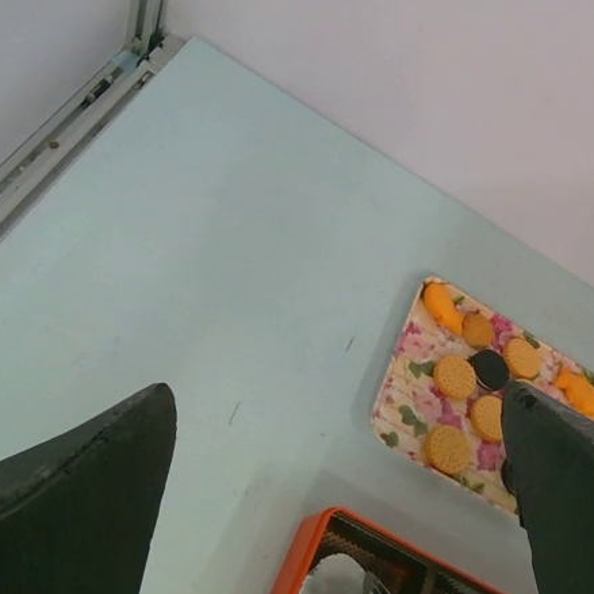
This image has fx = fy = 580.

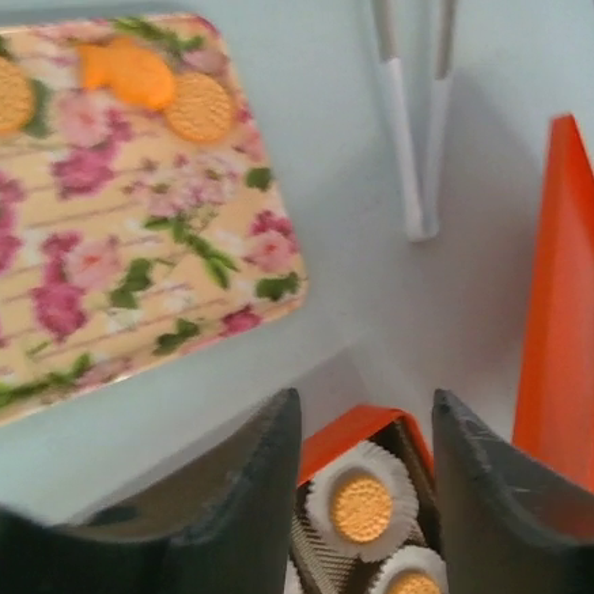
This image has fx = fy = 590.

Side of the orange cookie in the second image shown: left.
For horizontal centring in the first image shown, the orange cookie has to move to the left.
